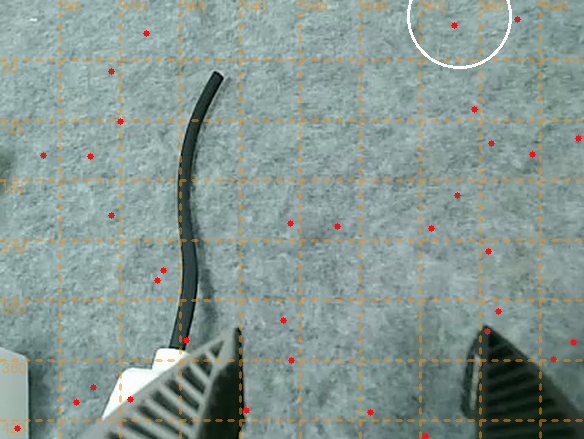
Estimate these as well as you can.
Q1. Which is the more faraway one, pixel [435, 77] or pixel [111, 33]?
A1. pixel [111, 33]

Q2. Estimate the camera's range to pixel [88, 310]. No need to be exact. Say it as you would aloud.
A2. nine inches

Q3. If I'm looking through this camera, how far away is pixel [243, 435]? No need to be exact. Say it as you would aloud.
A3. seven inches

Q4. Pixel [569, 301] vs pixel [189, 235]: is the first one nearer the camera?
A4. yes

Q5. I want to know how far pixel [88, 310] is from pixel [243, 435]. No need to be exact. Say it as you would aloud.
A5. three inches

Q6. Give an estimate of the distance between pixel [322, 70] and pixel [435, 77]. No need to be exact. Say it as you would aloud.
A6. two inches

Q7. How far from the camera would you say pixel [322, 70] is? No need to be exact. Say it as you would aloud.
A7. ten inches

